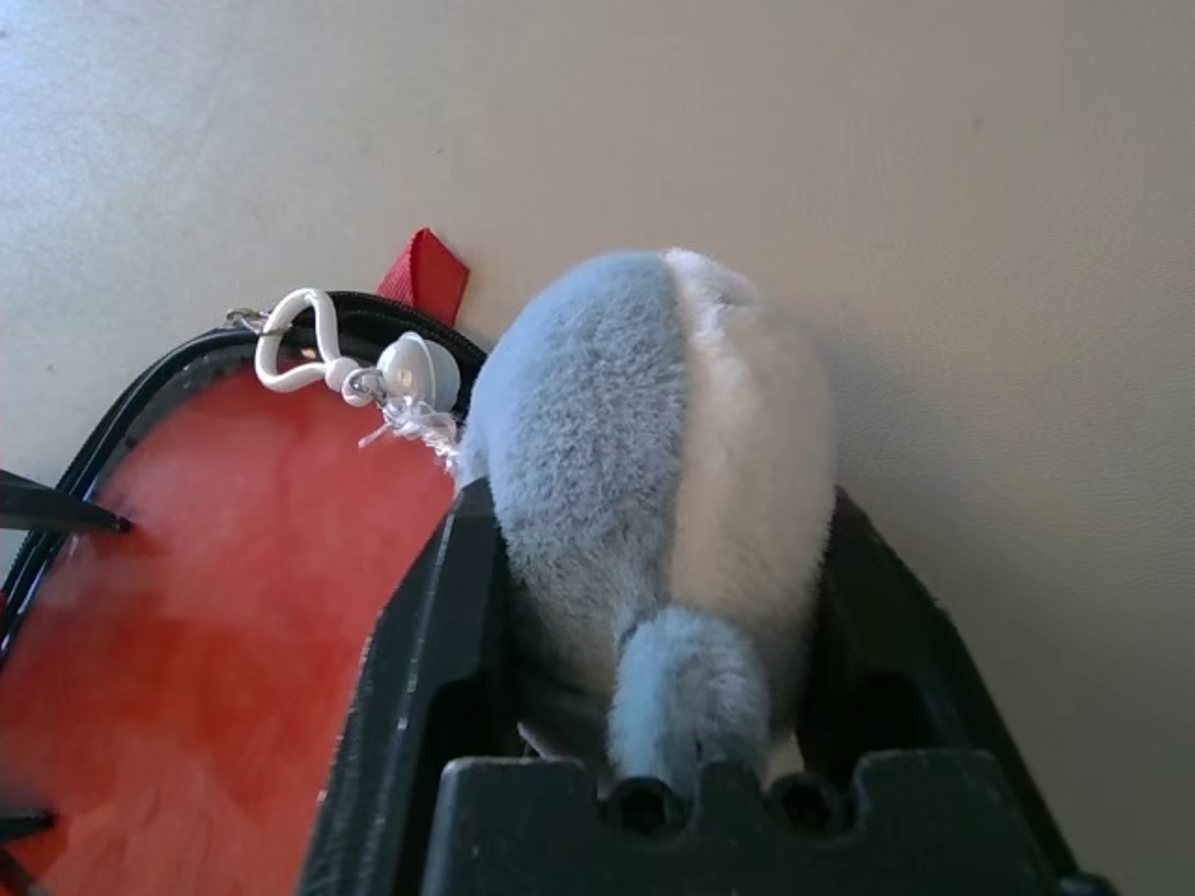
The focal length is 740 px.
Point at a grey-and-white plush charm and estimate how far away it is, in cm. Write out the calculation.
Pixel: (645, 430)
Edges: (492, 488), (826, 544)
Size in pixels = sqrt((826 - 492)**2 + (544 - 488)**2) = 339 px
True size ~ 4.5 cm
Depth = focal length * true size / size in pixels = 740 * 4.5 / 339 = 9.8 cm
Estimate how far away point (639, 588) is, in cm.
8.8
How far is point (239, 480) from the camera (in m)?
0.204
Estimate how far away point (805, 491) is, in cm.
9.2
